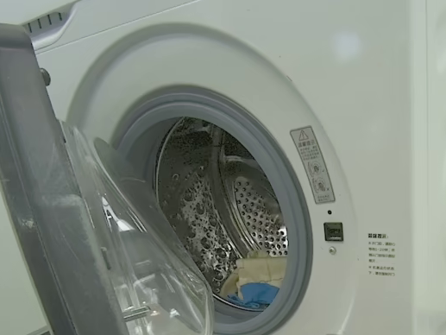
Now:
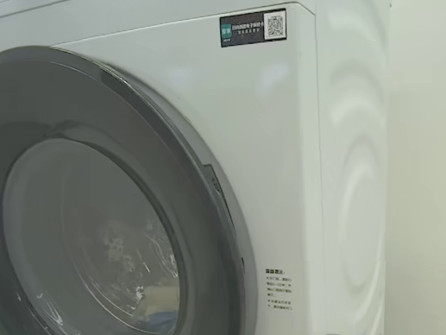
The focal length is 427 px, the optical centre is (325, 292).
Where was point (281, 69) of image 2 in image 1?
[390, 14]
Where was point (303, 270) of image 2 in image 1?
[409, 233]
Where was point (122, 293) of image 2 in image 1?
[215, 266]
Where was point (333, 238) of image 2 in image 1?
[435, 201]
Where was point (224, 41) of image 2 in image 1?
out of view
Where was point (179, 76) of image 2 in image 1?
[278, 33]
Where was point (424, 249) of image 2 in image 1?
out of view
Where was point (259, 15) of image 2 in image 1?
out of view
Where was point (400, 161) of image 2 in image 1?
out of view
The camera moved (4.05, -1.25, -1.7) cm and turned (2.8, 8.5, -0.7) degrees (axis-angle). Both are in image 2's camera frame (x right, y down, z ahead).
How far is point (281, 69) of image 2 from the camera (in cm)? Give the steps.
Match in image 1: (390, 14)
Lens distortion: small
Without the rotation = (390, 14) rotated by (-2.8, -8.5, 0.7) degrees = (328, 46)
Shift in x = 328 - 281 = 47 px
Pixels from centre = 328 - 325 = 3 px
Depth = (focal length · move right - pixels from centre · move ahead) / shift = (427 · 4.05 - 3 · (-1.7)) / 47 = (1729.35 - (-5.1)) / 47 = 1734.45 / 47 = 36.9 cm
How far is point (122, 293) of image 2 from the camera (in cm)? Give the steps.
Match in image 1: (215, 266)
Lens distortion: small
Without the rotation = (215, 266) rotated by (-2.8, -8.5, 0.7) degrees = (145, 284)
Shift in x = 145 - 122 = 23 px
Pixels from centre = 145 - 325 = -180 px
Depth = (focal length · move right - pixels from centre · move ahead) / shift = (427 · 4.05 - (-180) · (-1.7)) / 23 = (1729.35 - 306) / 23 = 1423.35 / 23 = 61.9 cm
